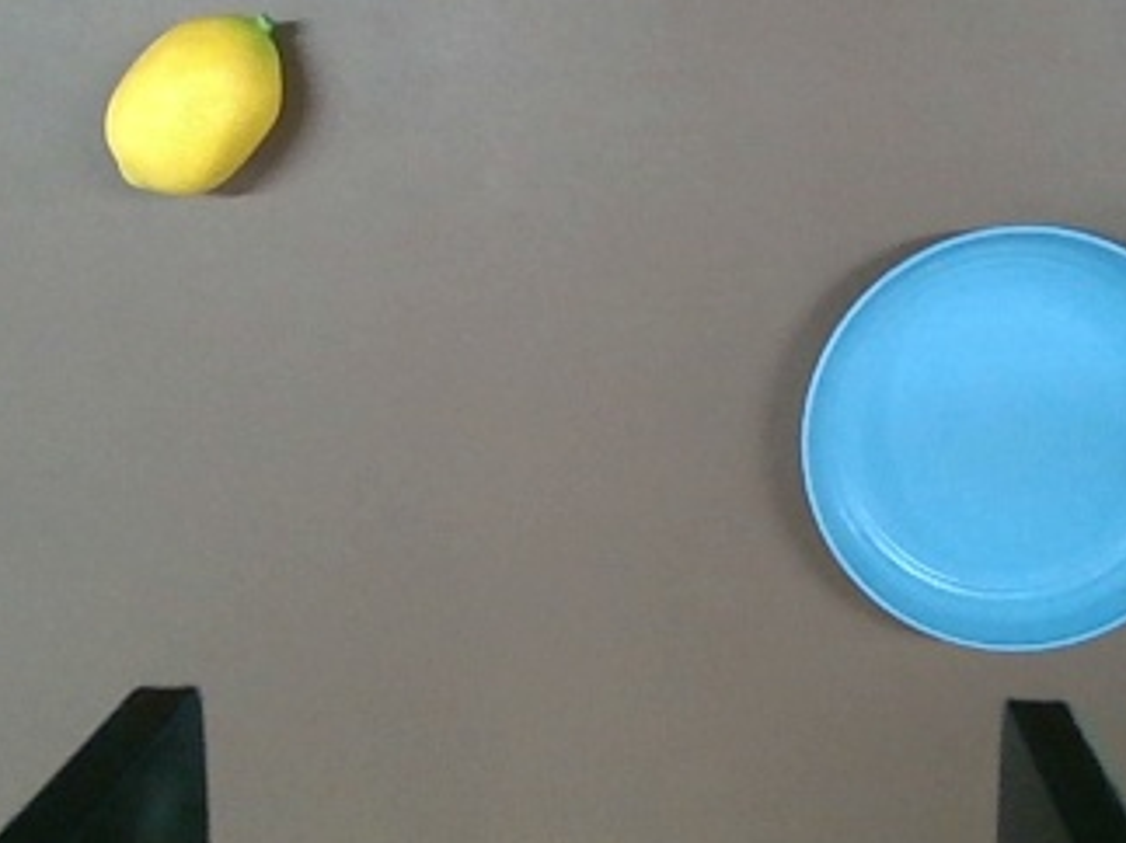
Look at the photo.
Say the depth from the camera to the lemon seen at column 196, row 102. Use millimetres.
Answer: 572 mm or so.
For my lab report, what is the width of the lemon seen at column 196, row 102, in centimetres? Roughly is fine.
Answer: About 7 cm, judging by the image.
